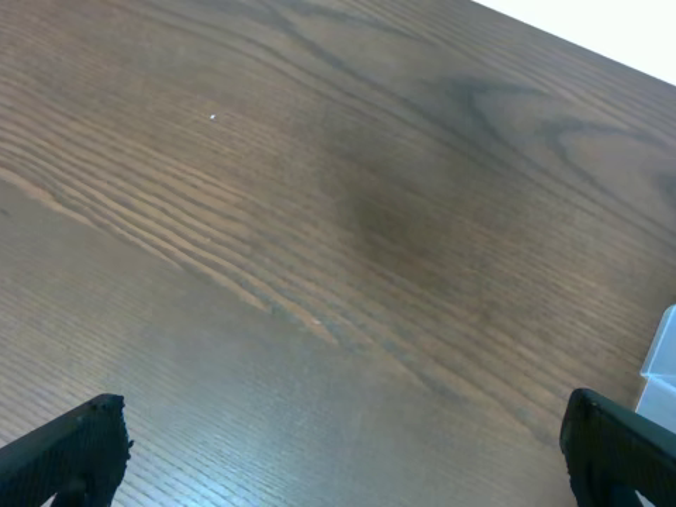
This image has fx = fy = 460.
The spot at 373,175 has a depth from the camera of 39.1 centimetres.
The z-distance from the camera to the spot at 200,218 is 37.2 centimetres.
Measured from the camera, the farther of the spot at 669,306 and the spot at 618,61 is the spot at 618,61.
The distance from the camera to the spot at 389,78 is 41.6 centimetres.
